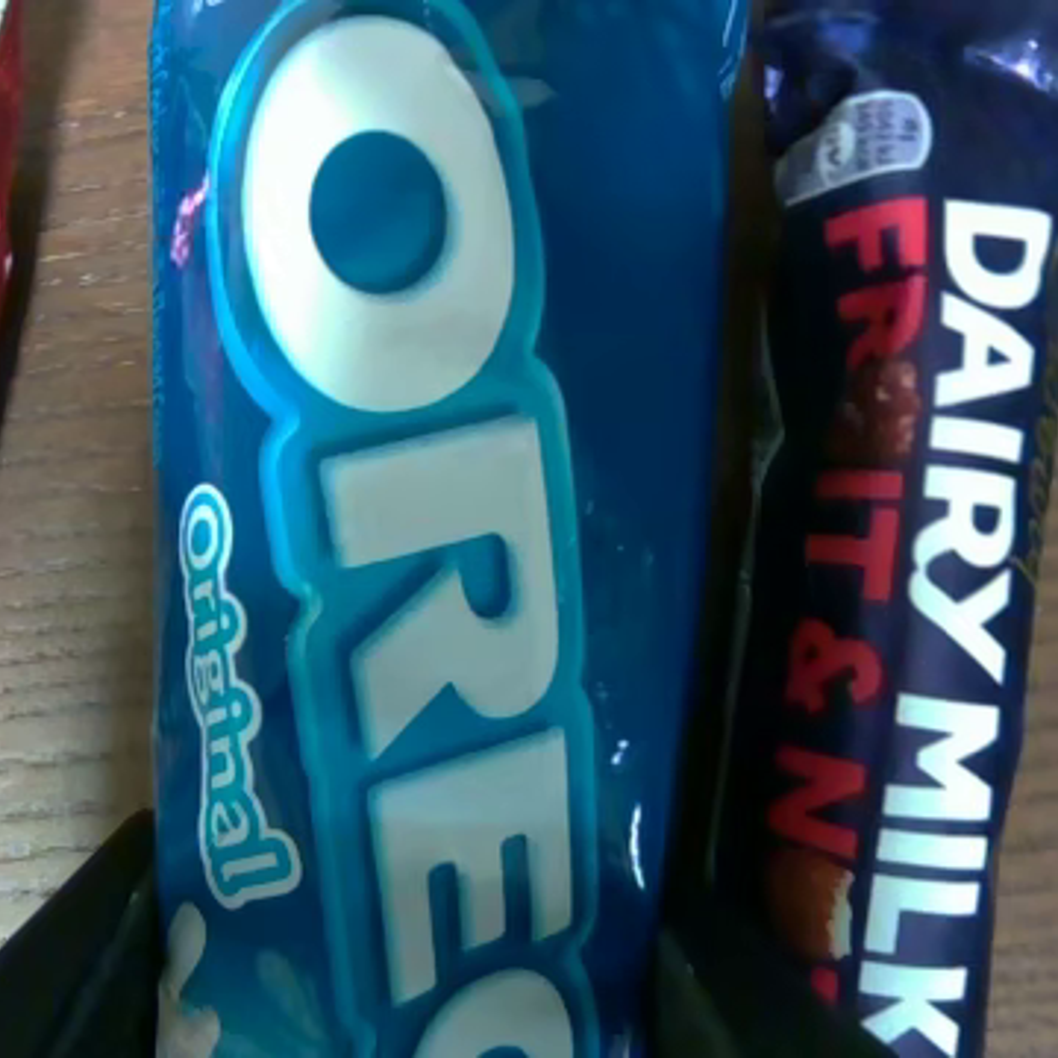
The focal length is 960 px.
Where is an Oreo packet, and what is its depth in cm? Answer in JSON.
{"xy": [445, 160], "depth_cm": 6.7}
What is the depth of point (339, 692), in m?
0.07
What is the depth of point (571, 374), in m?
0.07
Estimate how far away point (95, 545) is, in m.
0.11
